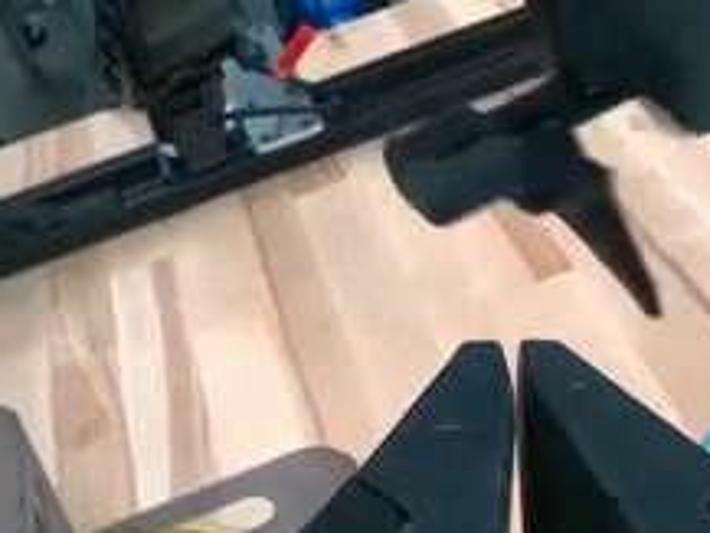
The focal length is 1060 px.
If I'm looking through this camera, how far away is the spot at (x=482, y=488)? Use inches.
2.9in

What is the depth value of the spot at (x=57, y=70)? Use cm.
277.9cm

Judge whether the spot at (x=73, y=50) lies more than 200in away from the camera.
no

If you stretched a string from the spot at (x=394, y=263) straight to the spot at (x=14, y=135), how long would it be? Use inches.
80.0in

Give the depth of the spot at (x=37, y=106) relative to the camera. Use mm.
2603mm

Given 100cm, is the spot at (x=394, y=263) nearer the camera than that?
yes

